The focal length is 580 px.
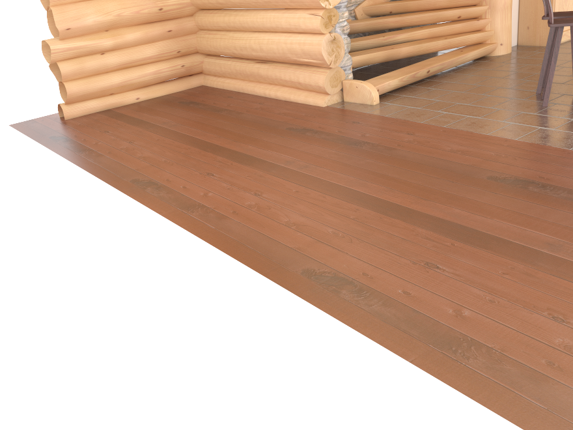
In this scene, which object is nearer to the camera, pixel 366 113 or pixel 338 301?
pixel 338 301

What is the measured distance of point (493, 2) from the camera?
8.66 m

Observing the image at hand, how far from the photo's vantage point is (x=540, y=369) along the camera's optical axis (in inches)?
103

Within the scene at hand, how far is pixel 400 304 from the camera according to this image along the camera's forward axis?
3.20m

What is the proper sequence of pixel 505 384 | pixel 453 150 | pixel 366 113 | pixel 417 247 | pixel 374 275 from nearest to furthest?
1. pixel 505 384
2. pixel 374 275
3. pixel 417 247
4. pixel 453 150
5. pixel 366 113

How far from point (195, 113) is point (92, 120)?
1566 millimetres

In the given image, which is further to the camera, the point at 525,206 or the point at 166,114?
the point at 166,114

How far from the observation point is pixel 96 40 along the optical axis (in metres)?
8.36

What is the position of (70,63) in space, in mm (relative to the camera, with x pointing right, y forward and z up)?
(-3105, 8257, 2177)

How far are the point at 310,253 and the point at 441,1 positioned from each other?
6.42 m

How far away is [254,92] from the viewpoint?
842 cm

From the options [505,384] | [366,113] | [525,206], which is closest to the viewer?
[505,384]

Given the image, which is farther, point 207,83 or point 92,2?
point 207,83

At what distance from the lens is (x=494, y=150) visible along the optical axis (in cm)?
520

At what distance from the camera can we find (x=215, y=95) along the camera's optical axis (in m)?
8.74

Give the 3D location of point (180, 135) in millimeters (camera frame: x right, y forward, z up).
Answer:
(-1268, 6899, 948)

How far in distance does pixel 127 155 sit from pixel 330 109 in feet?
8.32

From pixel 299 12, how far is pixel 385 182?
3.38 meters

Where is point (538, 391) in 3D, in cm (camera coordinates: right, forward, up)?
(108, 249, -76)

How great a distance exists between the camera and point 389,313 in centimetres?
314

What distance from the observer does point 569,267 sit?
3.34 metres

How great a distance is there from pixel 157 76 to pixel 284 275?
250 inches

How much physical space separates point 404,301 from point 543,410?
3.19ft
